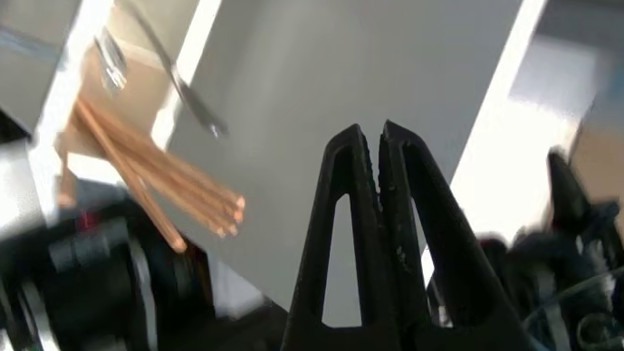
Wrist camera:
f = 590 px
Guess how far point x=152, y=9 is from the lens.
41.0 cm.

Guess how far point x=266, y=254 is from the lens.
36.1 cm.

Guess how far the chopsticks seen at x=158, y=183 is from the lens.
36.7 cm.

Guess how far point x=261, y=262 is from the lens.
36.3 cm.

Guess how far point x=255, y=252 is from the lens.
36.6 cm.

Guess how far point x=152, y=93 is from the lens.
41.0 cm.

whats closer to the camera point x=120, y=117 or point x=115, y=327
Point x=120, y=117.

